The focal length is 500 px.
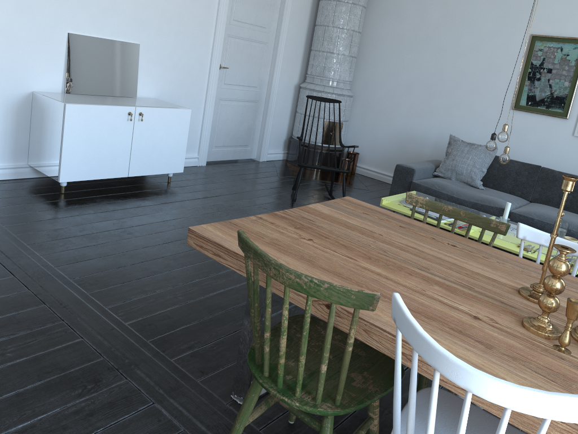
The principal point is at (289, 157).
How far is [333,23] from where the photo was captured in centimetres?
617

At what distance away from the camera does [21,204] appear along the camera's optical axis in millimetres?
3580

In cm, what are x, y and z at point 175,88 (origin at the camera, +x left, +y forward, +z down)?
(117, 514, -71)

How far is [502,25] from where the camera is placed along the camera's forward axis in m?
5.50

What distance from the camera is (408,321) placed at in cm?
107

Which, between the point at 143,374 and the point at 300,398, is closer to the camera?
the point at 300,398

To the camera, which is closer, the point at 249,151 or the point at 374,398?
the point at 374,398

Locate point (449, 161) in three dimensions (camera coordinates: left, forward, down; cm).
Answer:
(-169, 523, 4)

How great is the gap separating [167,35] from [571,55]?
410 centimetres

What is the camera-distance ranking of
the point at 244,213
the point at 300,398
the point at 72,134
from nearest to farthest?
1. the point at 300,398
2. the point at 72,134
3. the point at 244,213

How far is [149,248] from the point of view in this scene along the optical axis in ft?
10.5

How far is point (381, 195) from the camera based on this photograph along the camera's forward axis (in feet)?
18.8

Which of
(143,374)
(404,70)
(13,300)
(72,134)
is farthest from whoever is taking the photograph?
(404,70)

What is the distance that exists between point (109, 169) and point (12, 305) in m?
1.91

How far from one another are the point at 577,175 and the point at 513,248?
6.60 ft

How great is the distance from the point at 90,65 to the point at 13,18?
0.70 metres

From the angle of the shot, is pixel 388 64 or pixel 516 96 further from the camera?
pixel 388 64

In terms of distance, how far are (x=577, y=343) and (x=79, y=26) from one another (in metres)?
4.16

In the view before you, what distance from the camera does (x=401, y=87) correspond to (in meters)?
6.30

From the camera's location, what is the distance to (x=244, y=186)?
5100 mm

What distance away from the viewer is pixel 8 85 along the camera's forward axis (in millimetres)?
3895

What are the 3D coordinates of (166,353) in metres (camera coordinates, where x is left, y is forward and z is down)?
(0.54, 2.17, 0.85)

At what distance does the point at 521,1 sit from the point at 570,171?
1890 millimetres
